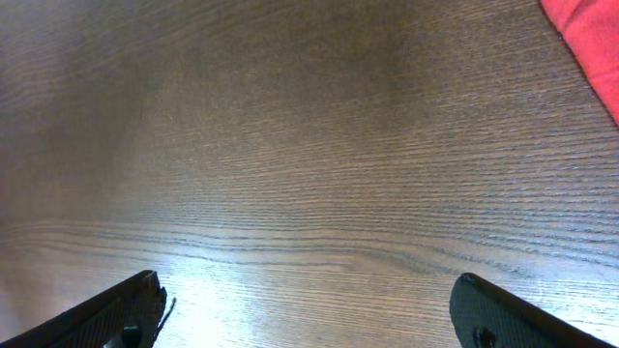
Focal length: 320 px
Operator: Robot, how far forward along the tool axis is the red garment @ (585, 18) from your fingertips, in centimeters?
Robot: About 7.8 centimeters.
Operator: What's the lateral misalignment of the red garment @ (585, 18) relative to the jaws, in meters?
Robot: Around 0.119 meters right.
